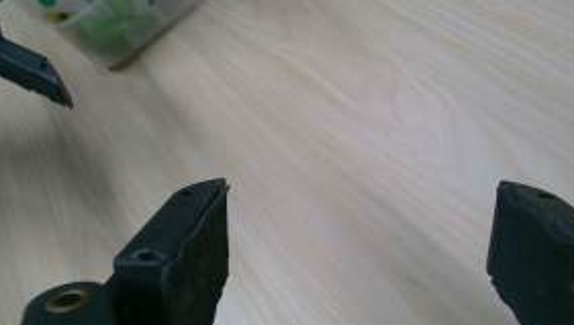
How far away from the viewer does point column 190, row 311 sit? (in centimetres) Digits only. 8
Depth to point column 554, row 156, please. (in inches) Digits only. 7
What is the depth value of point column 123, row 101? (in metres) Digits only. 0.32
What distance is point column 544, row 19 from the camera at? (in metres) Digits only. 0.22
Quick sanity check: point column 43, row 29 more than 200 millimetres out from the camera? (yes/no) Yes.
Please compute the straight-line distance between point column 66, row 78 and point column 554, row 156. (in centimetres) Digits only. 35
